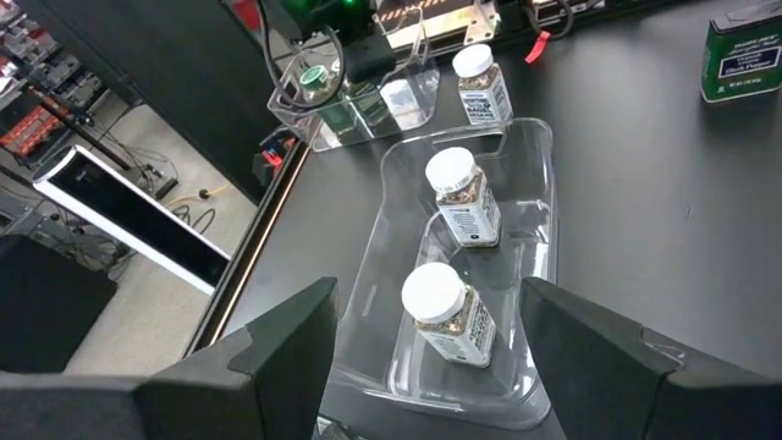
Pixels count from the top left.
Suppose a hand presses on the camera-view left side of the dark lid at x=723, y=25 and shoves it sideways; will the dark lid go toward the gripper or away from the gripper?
away from the gripper

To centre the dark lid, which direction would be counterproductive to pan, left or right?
left

